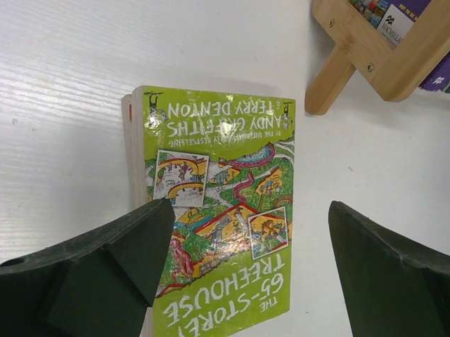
(1) Robot self-check: advance 20 cm in gripper direction; still short of the green book at (x=210, y=150)?
Solution: no
(2) Robot self-check: advance 8 cm in gripper direction; still short of the purple paperback at (x=448, y=69)?
Solution: yes
(3) Find the left/right offset of the green book at (x=210, y=150) relative to the tips of the gripper. Give it in centimeters. Leave out the unit. Positive means left.
Solution: +3.2
(4) how far sideways is the purple paperback at (x=448, y=69) from the tool tip
Give it in centimeters. Leave out the unit. Count left as positive.
Solution: -14.5
